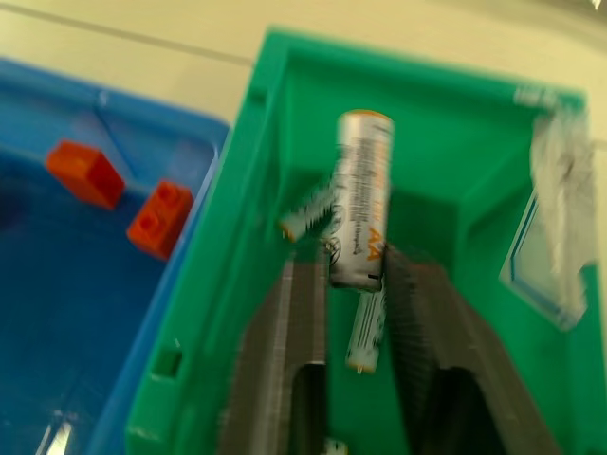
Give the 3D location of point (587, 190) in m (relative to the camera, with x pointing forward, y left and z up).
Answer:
(0.130, -0.101, 0.013)

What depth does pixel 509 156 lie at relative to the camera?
166 millimetres

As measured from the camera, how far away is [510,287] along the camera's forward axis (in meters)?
0.15

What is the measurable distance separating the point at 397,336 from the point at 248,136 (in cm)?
8.8

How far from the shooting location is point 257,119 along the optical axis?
0.447 ft

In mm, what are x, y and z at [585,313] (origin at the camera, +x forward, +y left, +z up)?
(115, -89, -27)

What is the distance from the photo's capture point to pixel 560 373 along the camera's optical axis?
0.11 metres

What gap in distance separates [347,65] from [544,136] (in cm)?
8.1

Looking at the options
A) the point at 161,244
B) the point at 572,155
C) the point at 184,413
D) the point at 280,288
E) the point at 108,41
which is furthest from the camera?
the point at 108,41

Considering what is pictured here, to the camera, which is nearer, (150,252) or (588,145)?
(588,145)

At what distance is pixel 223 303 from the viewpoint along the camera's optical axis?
0.12m

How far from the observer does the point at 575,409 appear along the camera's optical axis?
4.18 inches

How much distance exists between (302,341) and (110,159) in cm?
17.3

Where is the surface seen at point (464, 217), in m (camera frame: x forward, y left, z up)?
(0.203, -0.090, 0.005)

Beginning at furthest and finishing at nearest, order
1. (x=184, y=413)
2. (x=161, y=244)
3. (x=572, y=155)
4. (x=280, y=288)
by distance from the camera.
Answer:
(x=161, y=244), (x=572, y=155), (x=184, y=413), (x=280, y=288)

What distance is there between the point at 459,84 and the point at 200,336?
0.13 meters

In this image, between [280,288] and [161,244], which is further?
[161,244]

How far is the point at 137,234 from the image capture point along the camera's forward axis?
0.594 ft

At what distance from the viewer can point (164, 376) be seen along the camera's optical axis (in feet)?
0.31

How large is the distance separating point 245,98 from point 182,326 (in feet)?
0.28

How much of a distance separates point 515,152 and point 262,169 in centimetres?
11.2

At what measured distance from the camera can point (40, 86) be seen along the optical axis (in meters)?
0.15
